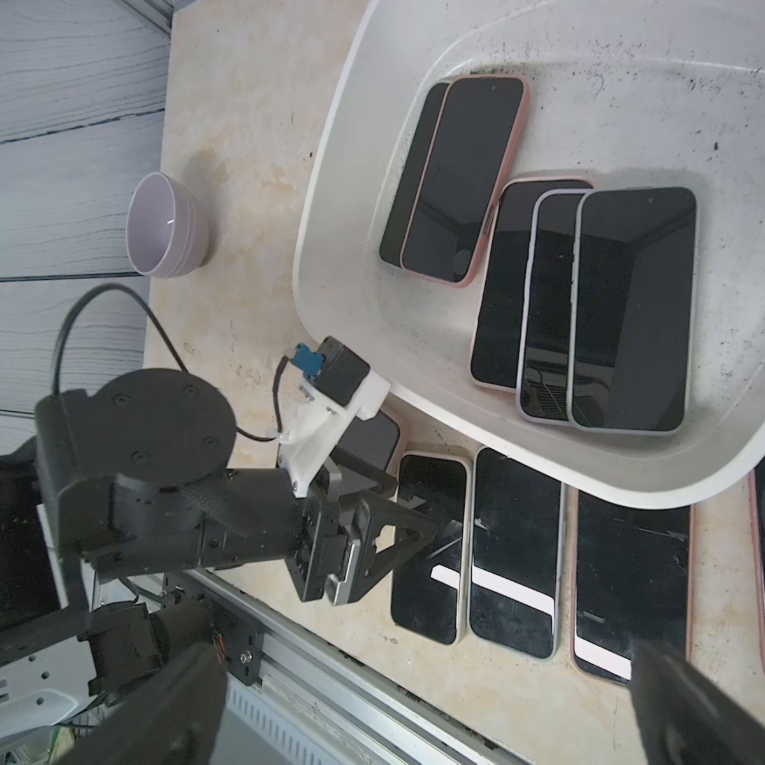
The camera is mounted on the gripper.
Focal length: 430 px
> For alignment with the top phone at <635, 305>, is a rightward move of the end effector required? Yes or no?
yes
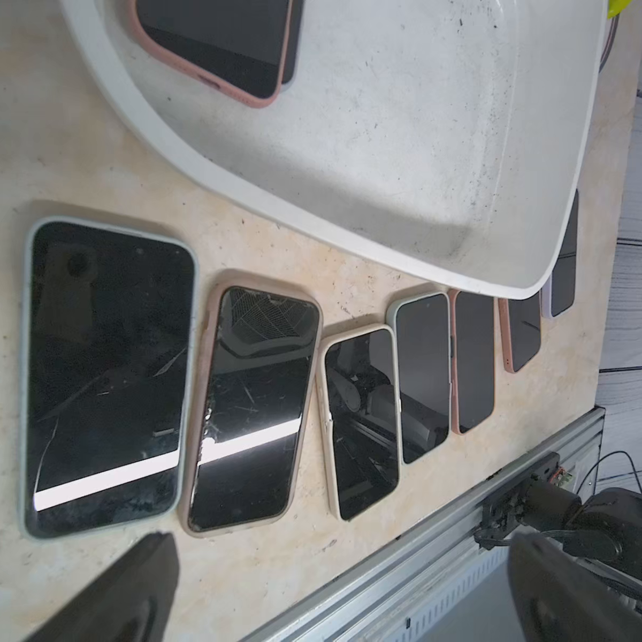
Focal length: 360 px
> For alignment with the storage box at <390, 167>, is a rightward move of the end effector required? Yes or no?
yes
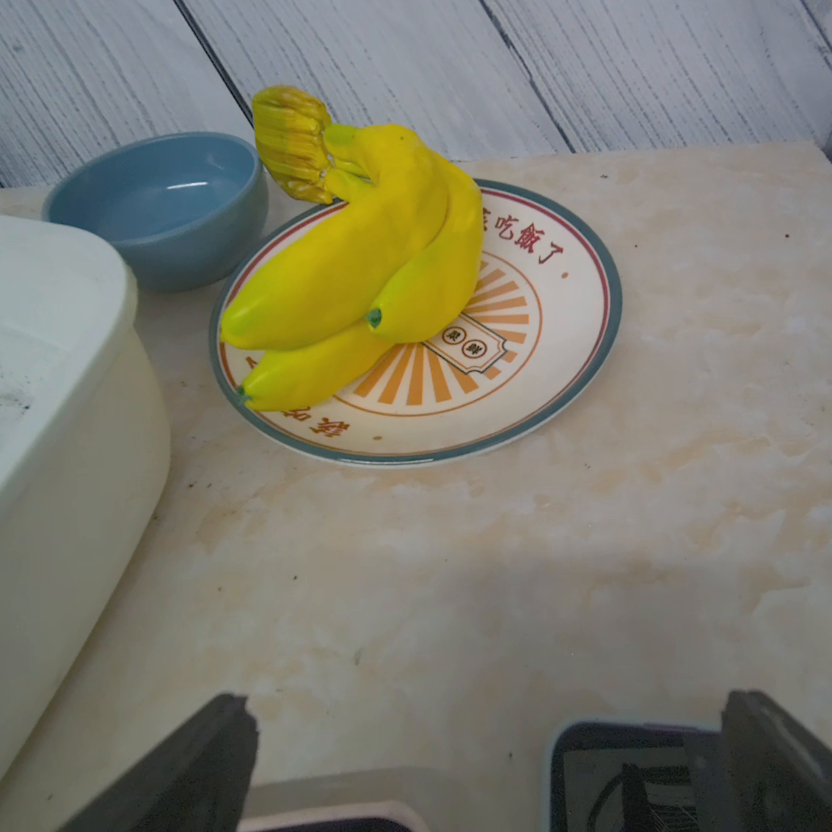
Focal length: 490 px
> For alignment with the blue bowl at <161, 204>, is a rightward move of the end effector required? Yes or no?
no
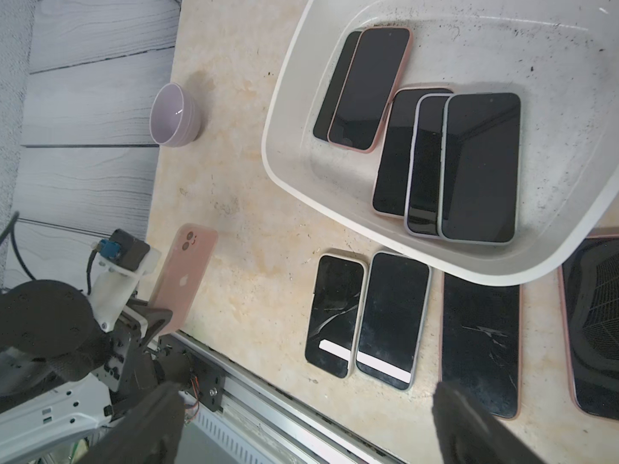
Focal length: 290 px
> For alignment with the pink phone at <185, 278>, is a rightward move of the end effector required? Yes or no?
no
